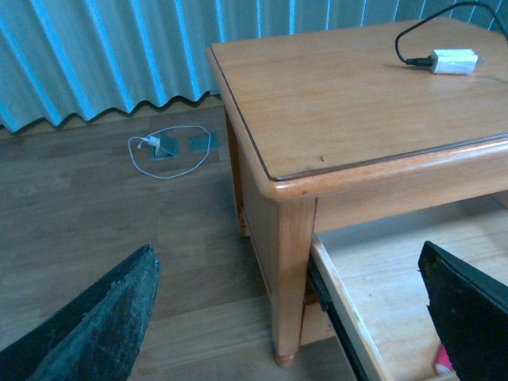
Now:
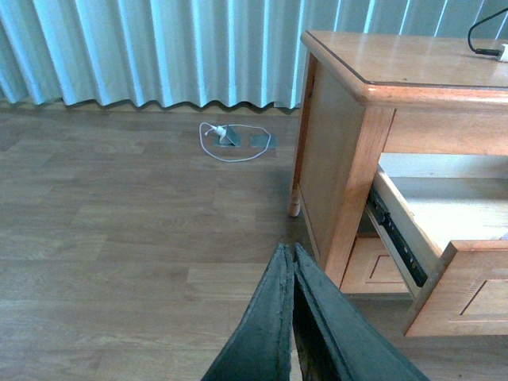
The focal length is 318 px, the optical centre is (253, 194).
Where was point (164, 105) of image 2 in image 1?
[86, 117]
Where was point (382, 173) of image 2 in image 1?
[318, 247]
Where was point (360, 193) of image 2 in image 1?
[297, 272]
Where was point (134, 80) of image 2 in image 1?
[43, 98]
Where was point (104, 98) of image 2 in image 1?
[12, 123]
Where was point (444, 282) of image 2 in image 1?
out of view
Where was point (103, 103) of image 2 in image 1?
[13, 129]
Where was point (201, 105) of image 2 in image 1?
[128, 110]
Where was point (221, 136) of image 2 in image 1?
[156, 147]
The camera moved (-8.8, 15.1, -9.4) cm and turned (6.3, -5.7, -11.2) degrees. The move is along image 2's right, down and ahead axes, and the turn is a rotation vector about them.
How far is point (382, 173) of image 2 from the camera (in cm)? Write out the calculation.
Same point in image 1: (318, 247)
Lens distortion: small
With the camera's turn undone = (318, 247) rotated by (-6.3, 5.7, 11.2) degrees = (338, 301)
Parallax in y = 301 - 173 = 128 px
Pixels from centre = 301 - 194 = 107 px
Depth = (focal length * move down - pixels from centre * move ahead) / parallax = (318 * 15.1 - 107 * (-9.4)) / 128 = (4801.8 - (-1005.8)) / 128 = 5807.6 / 128 = 45.4 cm
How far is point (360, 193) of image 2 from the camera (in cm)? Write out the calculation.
Same point in image 1: (297, 272)
Lens distortion: small
With the camera's turn undone = (297, 272) rotated by (-6.3, 5.7, 11.2) degrees = (311, 322)
Parallax in y = 322 - 193 = 129 px
Pixels from centre = 322 - 194 = 128 px
Depth = (focal length * move down - pixels from centre * move ahead) / parallax = (318 * 15.1 - 128 * (-9.4)) / 129 = (4801.8 - (-1203.2)) / 129 = 6005 / 129 = 46.6 cm
